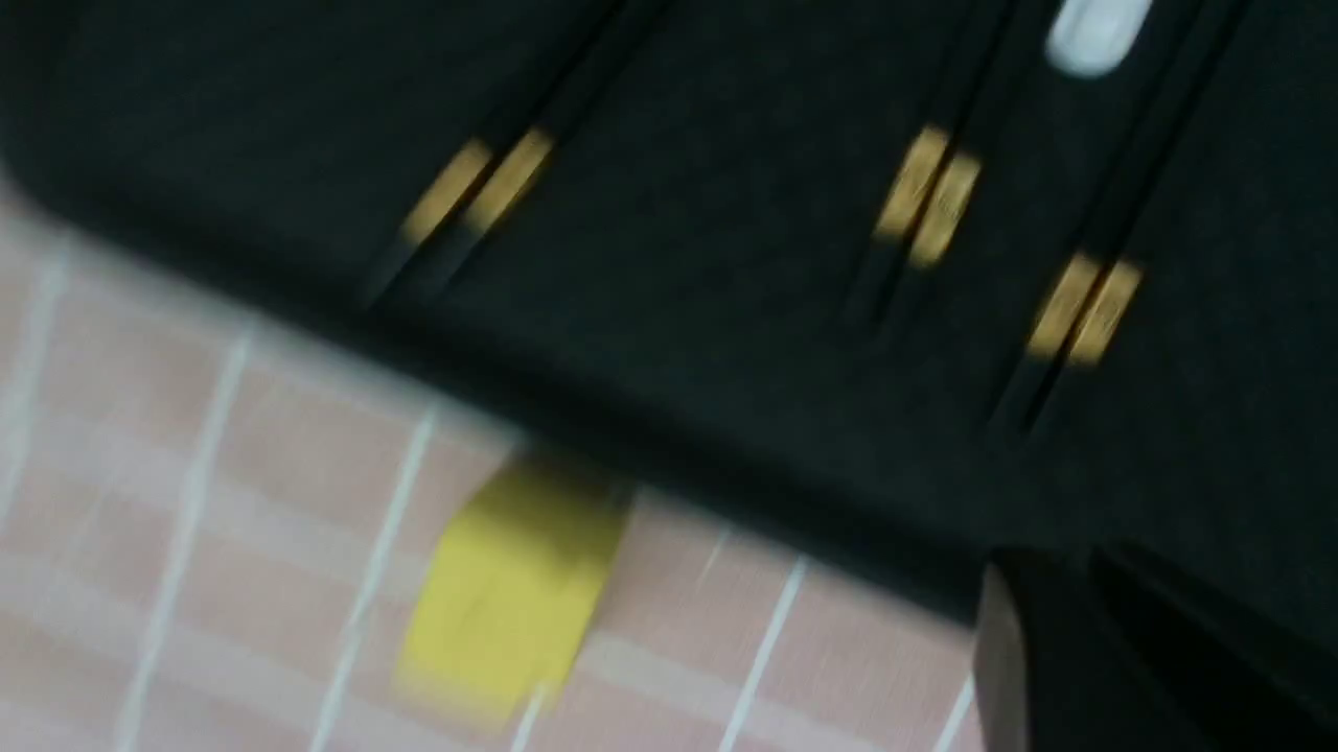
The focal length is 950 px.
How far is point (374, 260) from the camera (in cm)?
21.6
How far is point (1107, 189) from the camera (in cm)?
20.2
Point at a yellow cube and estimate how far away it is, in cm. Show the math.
Position in the image: (513, 586)
Edges: (429, 563), (588, 625)
Size in the image = √((588 − 429)² + (625 − 563)²) = 171 px
True size ≈ 3.6 cm
Depth = focal length × true size ÷ size in the image = 950 × 3.6 ÷ 171 = 20.0 cm
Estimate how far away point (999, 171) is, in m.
0.204
